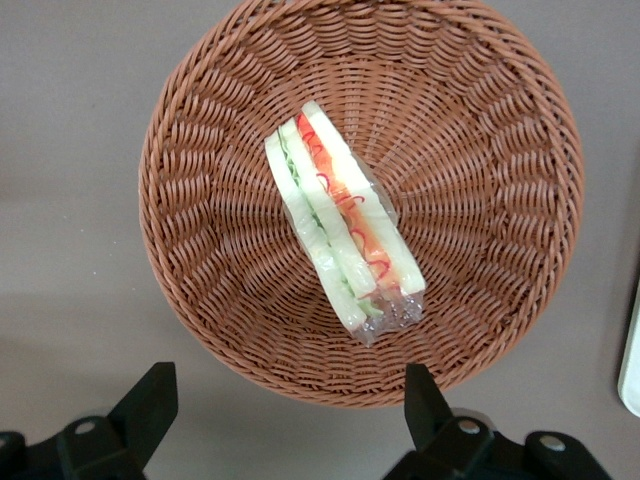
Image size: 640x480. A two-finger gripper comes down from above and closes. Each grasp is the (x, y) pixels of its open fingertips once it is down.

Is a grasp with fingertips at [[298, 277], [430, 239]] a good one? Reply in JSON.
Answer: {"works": true}

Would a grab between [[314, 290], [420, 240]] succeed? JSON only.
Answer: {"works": true}

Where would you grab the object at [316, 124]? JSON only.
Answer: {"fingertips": [[313, 280], [402, 211]]}

